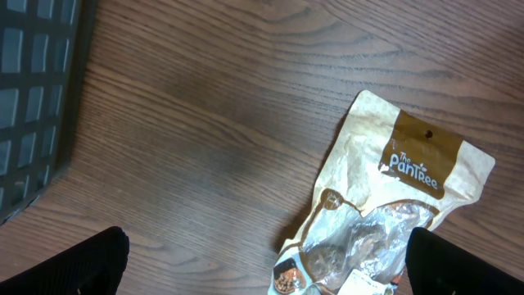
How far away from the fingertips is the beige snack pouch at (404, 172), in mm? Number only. 198
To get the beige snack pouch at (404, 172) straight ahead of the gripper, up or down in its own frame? down
